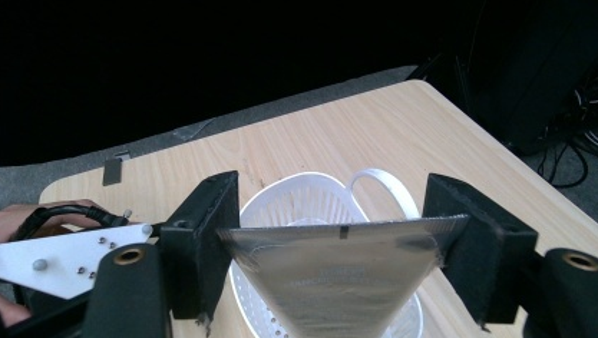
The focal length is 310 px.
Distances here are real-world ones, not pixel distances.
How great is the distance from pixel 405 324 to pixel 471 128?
1.196ft

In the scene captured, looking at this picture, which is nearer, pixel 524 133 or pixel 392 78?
pixel 524 133

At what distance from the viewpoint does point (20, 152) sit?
2.881 feet

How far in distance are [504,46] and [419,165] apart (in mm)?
1125

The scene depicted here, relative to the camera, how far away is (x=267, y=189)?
26.9 cm

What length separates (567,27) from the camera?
3.272 ft

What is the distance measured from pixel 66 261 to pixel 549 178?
163.0 centimetres

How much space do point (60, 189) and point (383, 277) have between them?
456 millimetres

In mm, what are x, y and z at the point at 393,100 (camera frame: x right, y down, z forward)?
(157, -113, 516)

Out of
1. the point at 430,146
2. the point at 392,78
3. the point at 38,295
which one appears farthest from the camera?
the point at 392,78

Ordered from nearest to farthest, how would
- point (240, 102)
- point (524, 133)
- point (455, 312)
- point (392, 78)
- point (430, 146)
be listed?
point (455, 312), point (430, 146), point (240, 102), point (524, 133), point (392, 78)

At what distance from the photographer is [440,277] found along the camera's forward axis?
0.32 metres

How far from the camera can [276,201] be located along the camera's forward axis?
288mm

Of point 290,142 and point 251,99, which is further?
point 251,99

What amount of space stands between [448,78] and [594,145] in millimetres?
728

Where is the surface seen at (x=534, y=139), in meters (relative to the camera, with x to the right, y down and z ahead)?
(0.942, -0.118, 1.233)

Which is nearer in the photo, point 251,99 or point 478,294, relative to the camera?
point 478,294

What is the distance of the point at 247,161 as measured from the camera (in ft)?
1.40

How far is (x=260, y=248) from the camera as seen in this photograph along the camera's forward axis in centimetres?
6.8

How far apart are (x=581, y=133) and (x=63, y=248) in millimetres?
1863

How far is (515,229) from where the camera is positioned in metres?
0.06

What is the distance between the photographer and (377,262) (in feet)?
0.24

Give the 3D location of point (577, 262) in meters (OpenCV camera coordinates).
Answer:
(0.055, 0.018, 0.061)
